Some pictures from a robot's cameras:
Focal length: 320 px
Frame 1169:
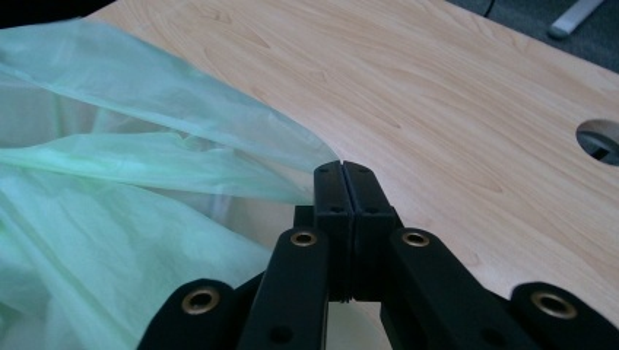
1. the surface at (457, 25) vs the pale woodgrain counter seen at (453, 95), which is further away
the surface at (457, 25)
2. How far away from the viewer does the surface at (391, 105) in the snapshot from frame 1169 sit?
around 305 mm
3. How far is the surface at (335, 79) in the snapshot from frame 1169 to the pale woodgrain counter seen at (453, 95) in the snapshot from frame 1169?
around 117 mm
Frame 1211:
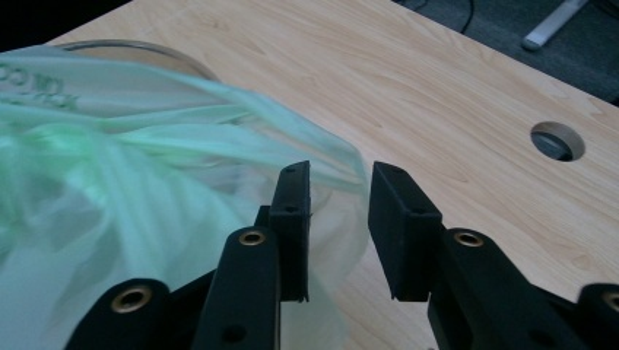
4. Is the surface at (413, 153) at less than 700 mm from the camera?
yes
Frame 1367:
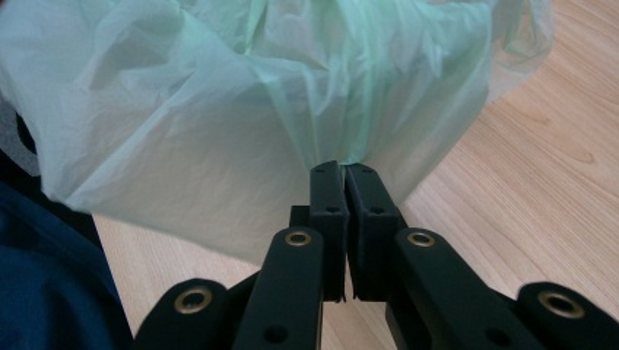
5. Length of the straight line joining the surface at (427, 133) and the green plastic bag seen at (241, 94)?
around 86 mm
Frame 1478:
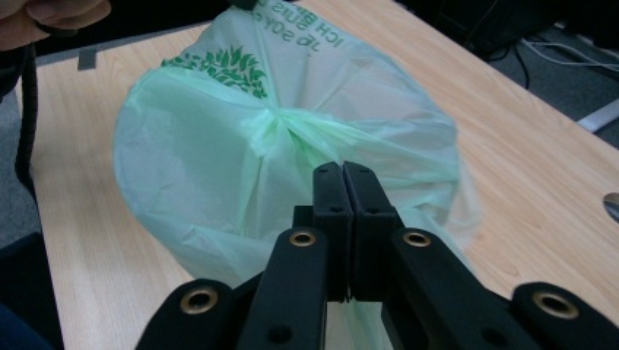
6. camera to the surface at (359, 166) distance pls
around 114 mm
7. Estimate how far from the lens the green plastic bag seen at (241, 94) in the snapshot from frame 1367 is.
around 129 mm
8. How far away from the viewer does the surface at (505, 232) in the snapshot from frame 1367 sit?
around 224 mm
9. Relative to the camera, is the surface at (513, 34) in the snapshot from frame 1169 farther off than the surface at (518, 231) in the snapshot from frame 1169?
yes
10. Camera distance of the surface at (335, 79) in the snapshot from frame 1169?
around 327 mm
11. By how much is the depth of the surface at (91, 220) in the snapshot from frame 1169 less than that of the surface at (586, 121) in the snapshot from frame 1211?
76 mm
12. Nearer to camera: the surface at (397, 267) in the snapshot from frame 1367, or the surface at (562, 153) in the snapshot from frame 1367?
the surface at (397, 267) in the snapshot from frame 1367
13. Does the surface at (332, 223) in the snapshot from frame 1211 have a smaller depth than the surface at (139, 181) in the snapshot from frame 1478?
no
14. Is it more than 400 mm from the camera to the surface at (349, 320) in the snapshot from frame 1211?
no
